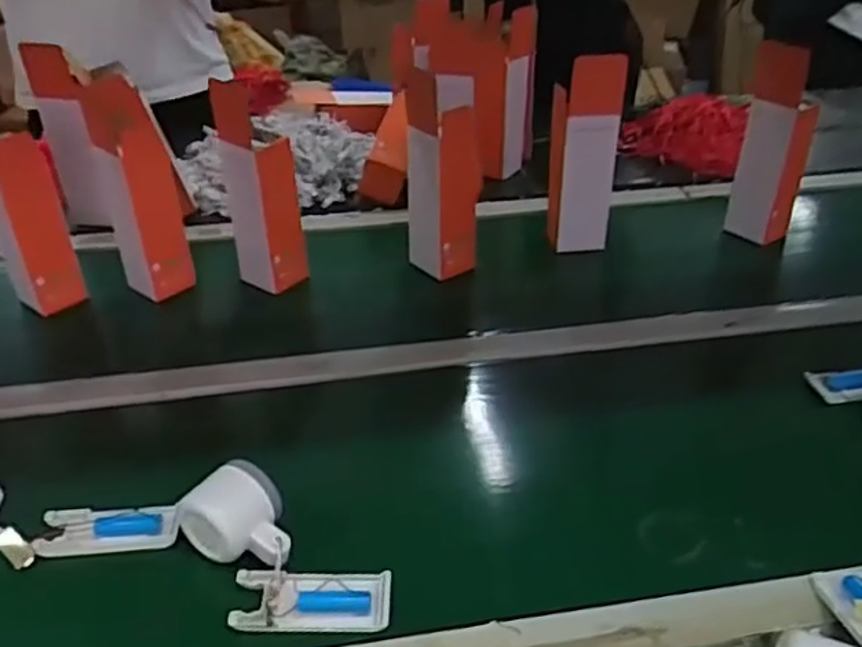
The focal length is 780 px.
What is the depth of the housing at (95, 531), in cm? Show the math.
Edge pixels: (30, 541), (178, 530)
Real size: about 11.3 cm
Apparent size = sqrt((178 - 30)^2 + (541 - 530)^2) = 148 px
Distance = focal length * real size / apparent size = 780 * 11.3 / 148 = 59.6 cm
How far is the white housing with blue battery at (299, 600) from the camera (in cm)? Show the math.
Edge pixels: (228, 614), (390, 615)
Real size: about 11.0 cm
Apparent size = sqrt((390 - 228)^2 + (615 - 614)^2) = 162 px
Distance = focal length * real size / apparent size = 780 * 11.0 / 162 = 53.0 cm
